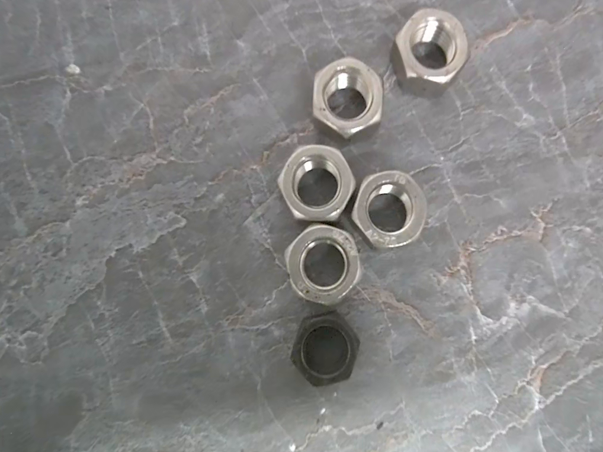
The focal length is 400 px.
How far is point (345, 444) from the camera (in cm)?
13.9
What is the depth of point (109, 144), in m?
0.140
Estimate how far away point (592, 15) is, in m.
0.151
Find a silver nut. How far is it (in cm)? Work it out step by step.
Position in the image: (430, 45)
Endpoints: (399, 31), (457, 73)
Apparent span = sqrt((457 - 399)^2 + (73 - 31)^2) = 72 px
True span: about 2.4 cm
Depth = focal length * true span / apparent span = 400 * 2.4 / 72 = 13.3 cm
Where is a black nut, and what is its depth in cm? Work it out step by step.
Position in the image: (327, 343)
Endpoints: (295, 339), (356, 358)
Apparent span = sqrt((356 - 295)^2 + (358 - 339)^2) = 64 px
True span: about 2.1 cm
Depth = focal length * true span / apparent span = 400 * 2.1 / 64 = 13.1 cm
